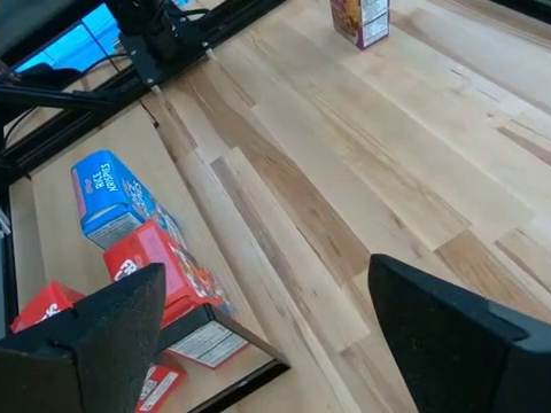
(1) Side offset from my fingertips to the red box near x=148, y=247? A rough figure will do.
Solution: 65 mm to the left
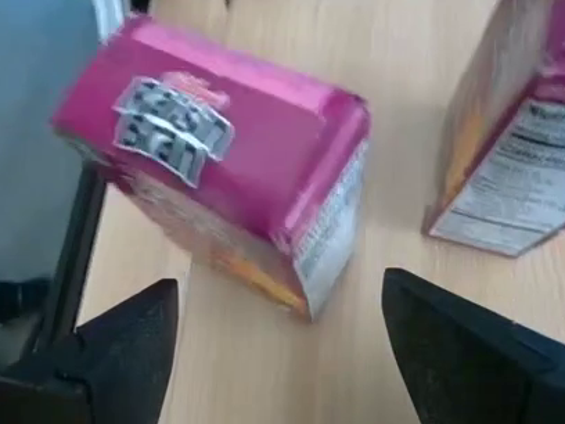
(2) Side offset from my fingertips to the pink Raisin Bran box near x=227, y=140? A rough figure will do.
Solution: 13 mm to the left
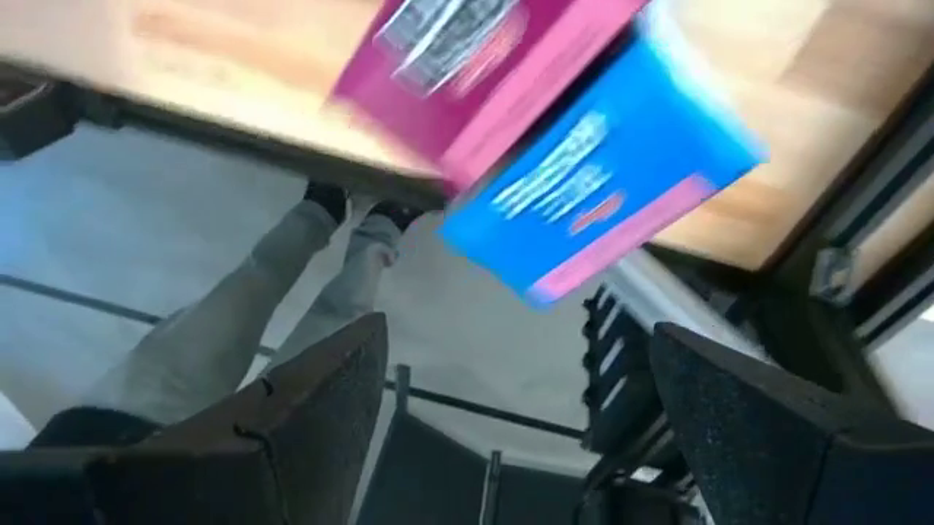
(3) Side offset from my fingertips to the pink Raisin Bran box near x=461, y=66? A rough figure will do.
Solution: 14 mm to the left
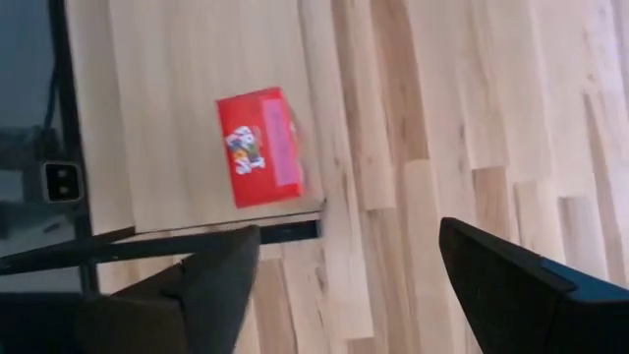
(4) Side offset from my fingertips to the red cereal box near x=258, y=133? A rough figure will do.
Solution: 50 mm to the left
